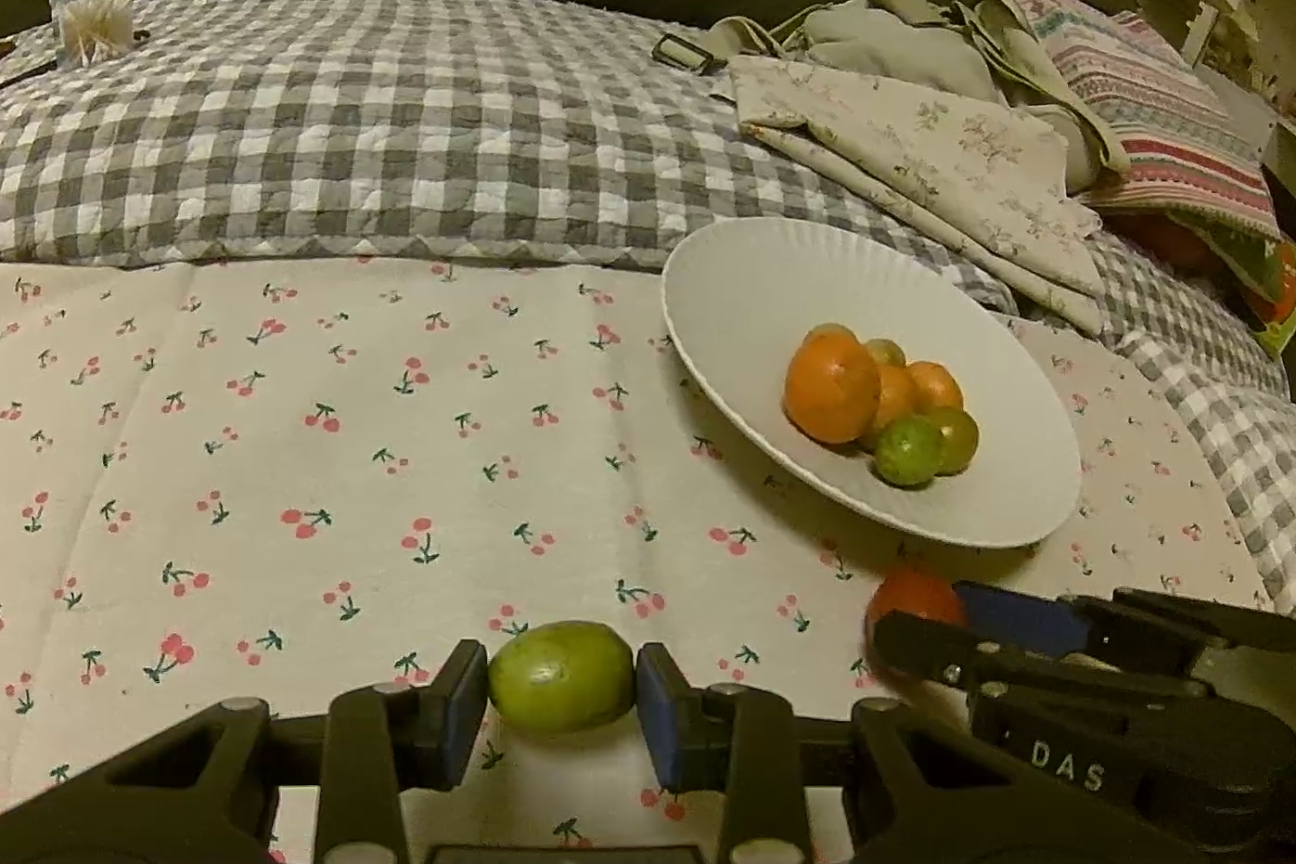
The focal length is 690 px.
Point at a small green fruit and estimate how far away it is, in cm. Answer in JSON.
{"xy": [560, 675], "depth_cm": 14.3}
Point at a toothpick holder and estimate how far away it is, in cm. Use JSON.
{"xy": [95, 11], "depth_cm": 32.8}
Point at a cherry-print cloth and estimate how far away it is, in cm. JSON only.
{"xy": [248, 447], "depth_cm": 23.6}
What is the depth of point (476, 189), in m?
0.312
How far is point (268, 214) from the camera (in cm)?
29.5
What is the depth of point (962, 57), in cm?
49.3
